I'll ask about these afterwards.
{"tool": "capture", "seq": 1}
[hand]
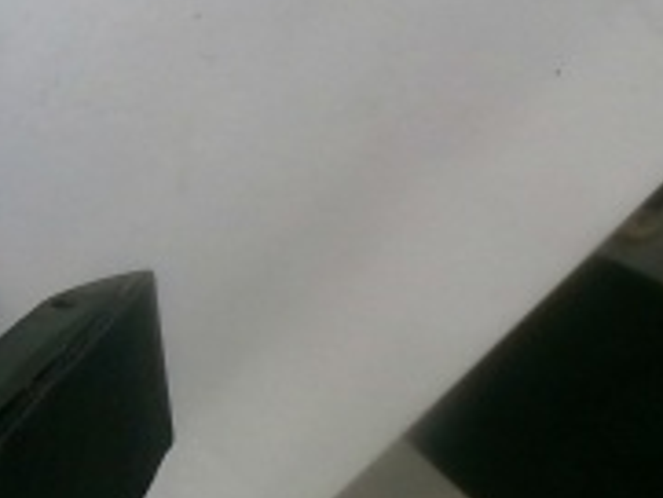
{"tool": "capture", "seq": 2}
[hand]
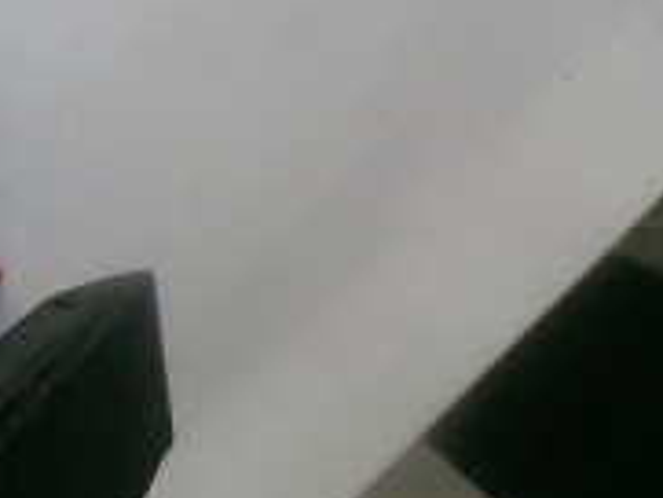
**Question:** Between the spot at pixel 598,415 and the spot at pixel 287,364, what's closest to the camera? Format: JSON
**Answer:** {"answer": "spot at pixel 287,364"}

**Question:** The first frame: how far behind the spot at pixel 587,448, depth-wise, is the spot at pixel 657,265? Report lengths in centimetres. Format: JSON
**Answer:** {"answer_cm": 46}

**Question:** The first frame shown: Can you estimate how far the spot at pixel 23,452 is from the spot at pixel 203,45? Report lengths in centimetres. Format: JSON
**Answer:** {"answer_cm": 22}

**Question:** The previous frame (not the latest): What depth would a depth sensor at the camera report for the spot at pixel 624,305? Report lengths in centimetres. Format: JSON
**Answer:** {"answer_cm": 42}

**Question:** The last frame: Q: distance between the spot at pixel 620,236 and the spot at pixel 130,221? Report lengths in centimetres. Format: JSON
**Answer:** {"answer_cm": 17}

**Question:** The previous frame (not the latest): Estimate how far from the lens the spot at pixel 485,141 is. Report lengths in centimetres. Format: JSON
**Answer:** {"answer_cm": 27}

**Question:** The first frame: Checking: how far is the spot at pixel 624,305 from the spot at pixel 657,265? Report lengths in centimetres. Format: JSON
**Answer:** {"answer_cm": 48}

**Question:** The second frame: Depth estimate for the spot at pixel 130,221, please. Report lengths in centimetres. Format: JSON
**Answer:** {"answer_cm": 28}

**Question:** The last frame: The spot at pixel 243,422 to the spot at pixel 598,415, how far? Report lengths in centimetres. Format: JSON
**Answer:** {"answer_cm": 20}

